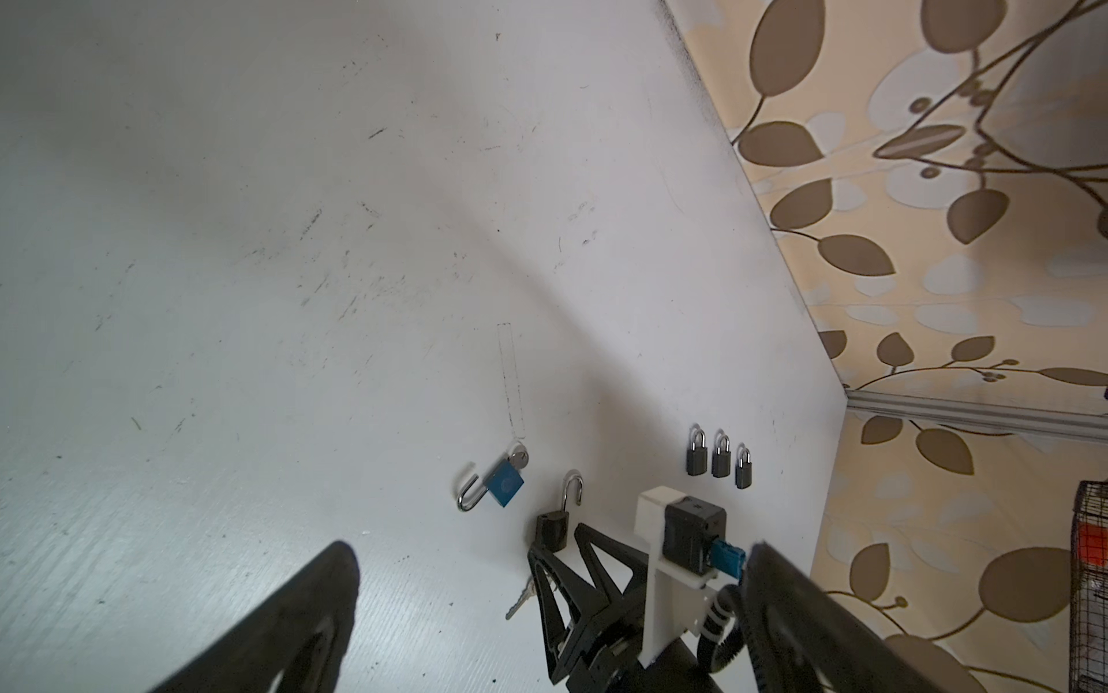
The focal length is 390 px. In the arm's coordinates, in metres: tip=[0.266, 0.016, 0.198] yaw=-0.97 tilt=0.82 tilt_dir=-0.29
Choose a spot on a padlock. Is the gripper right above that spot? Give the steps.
Padlock: at (698, 441)
Where the gripper would land: (354, 437)
Error right in the image ≈ 0.392 m
Error up in the image ≈ -0.056 m
Image right, in the arm's axes = (cos(yaw), sin(yaw)) = (cos(-0.97), sin(-0.97)) = (0.565, -0.825)
Image up, in the arm's axes = (-sin(yaw), cos(yaw)) = (0.825, 0.565)
Move = error right * image right + error up * image up = 0.392 * (0.565, -0.825) + (-0.056) * (0.825, 0.565) = (0.175, -0.355) m
Target = tip + move = (0.266, 0.016) + (0.175, -0.355) = (0.441, -0.339) m
Distance to move = sqrt(0.175^2 + (-0.355)^2) = 0.396 m
Lined up (within 0.02 m)? 0.396 >= 0.02, so no
